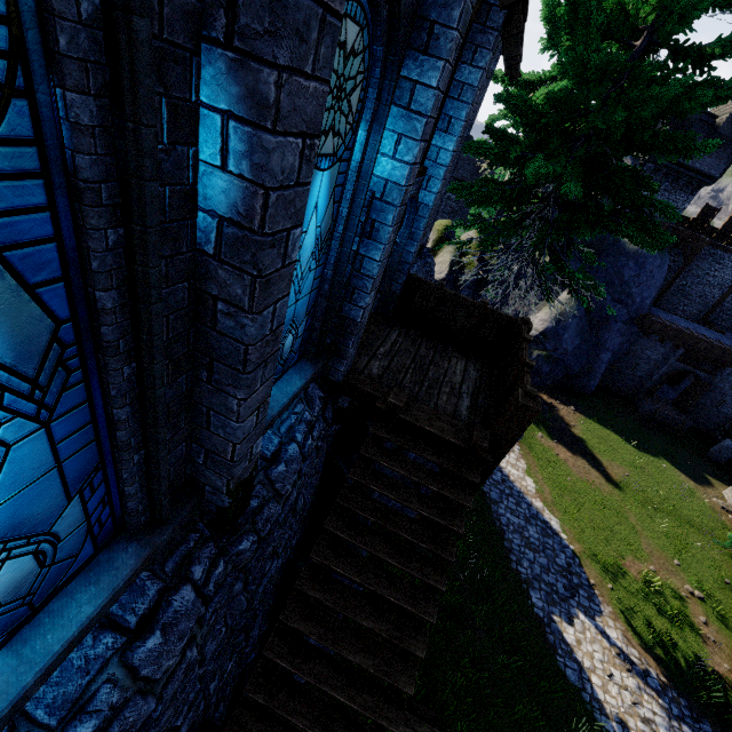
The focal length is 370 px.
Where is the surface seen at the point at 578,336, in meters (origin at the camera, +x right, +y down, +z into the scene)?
(13.92, -1.91, 24.02)

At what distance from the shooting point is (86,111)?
1.29m

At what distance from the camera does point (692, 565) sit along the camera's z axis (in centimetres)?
1617

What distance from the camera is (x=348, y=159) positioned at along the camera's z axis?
12.3 feet

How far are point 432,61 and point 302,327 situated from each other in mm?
3163

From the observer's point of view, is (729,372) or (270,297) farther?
(729,372)

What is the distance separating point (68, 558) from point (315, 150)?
2974 millimetres

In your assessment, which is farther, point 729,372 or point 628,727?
point 729,372

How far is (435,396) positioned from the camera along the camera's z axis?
6.68 m

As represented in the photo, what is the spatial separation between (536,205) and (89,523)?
414 inches

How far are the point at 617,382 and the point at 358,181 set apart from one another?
2962 centimetres

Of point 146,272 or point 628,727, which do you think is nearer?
point 146,272

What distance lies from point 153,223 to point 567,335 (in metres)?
26.3

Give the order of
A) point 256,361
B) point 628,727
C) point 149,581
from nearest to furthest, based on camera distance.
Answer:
1. point 256,361
2. point 149,581
3. point 628,727

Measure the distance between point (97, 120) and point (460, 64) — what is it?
21.8 ft

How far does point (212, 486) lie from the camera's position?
3338mm

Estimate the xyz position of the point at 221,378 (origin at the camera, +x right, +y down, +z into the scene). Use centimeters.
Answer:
(-103, 9, 260)

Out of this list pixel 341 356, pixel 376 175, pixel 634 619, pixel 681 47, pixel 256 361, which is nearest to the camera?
pixel 256 361

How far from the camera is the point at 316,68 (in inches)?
67.2

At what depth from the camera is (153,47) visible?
4.66 feet

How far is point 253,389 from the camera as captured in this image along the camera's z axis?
270cm

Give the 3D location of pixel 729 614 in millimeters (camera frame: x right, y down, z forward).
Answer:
(14557, 9972, 14672)

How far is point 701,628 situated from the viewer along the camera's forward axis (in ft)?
45.3
